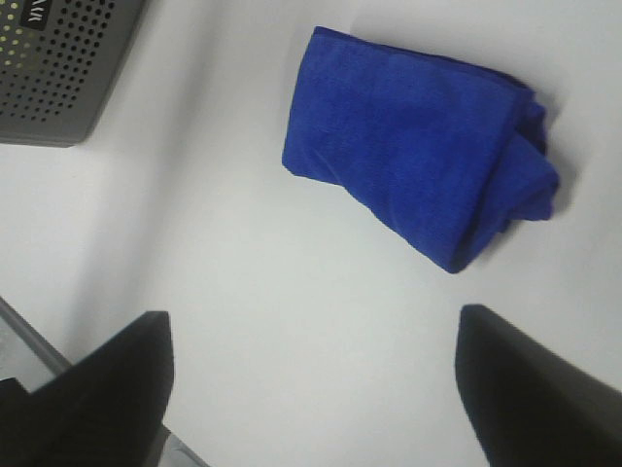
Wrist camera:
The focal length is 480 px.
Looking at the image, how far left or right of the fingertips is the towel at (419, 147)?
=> Right: 6.8 cm
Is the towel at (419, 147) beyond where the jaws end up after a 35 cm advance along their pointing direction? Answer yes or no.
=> No
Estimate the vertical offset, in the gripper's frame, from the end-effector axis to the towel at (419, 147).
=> Up: 0.7 cm
